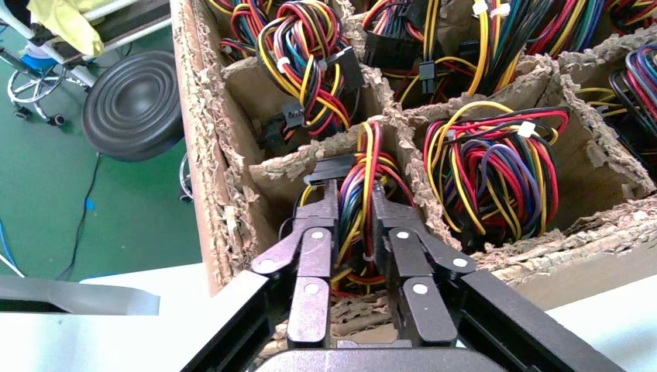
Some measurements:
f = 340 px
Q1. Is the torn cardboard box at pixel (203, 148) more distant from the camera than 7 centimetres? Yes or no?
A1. Yes.

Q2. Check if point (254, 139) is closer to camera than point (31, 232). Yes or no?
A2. Yes.

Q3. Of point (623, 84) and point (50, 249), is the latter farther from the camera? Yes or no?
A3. Yes.

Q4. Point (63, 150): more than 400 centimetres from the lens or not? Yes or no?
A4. No.

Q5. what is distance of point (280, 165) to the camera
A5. 18.9 centimetres.

